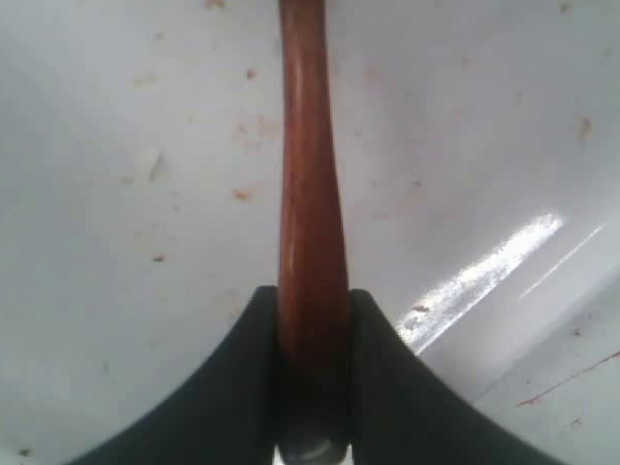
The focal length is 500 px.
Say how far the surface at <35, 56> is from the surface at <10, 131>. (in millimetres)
19 millimetres
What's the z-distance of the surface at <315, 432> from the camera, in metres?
0.101 metres
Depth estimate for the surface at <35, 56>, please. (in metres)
0.113 metres
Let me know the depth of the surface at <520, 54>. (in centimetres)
13.2 centimetres
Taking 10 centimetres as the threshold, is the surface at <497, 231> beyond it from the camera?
yes
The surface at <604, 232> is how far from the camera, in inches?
6.3 inches
